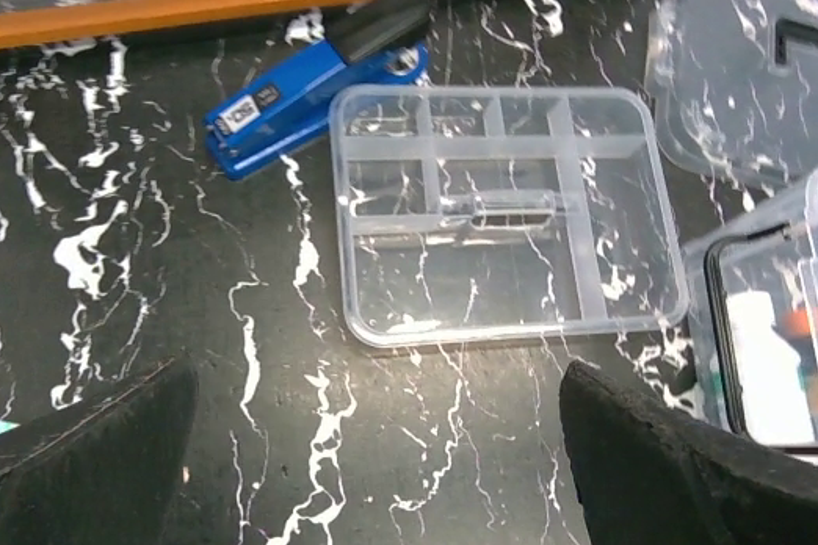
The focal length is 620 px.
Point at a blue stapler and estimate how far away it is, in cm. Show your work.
Position in the image: (373, 44)
Edges: (207, 146), (428, 20)
Span in pixels = √((428 − 207)² + (146 − 20)²) = 254 px
Physical span ≈ 14.6 cm
Distance from the camera = focal length × physical span ÷ span in pixels = 620 × 14.6 ÷ 254 = 35.6 cm
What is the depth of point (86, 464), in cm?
9.7
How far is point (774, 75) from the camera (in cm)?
44.3
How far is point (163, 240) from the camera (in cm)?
35.0
